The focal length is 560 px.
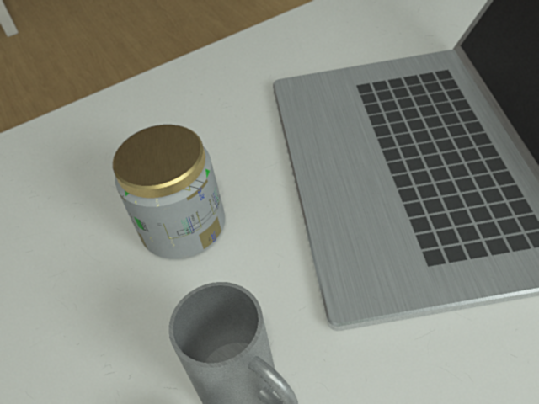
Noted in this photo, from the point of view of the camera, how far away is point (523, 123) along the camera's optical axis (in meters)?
0.563

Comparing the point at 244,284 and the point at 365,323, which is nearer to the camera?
the point at 365,323

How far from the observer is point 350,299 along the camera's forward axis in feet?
1.553

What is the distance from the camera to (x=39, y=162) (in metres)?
0.649

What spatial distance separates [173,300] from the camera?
50.5 centimetres

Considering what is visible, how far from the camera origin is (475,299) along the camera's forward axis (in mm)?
461

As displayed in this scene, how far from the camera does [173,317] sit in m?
0.386

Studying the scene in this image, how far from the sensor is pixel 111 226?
57.1 centimetres

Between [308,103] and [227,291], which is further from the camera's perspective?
[308,103]

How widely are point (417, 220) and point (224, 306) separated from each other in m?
0.208

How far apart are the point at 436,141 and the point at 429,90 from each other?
0.281 feet

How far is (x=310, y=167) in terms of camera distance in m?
0.580

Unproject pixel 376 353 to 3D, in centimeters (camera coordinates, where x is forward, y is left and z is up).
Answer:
(45.2, -8.7, -12.4)

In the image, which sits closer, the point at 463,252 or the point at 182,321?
the point at 182,321

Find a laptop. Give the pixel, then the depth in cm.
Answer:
(422,173), 55.6 cm

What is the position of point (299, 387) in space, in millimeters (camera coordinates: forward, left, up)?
(440, -24, -147)

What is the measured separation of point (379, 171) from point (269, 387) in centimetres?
25.0

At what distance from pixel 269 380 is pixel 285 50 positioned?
1.626 feet
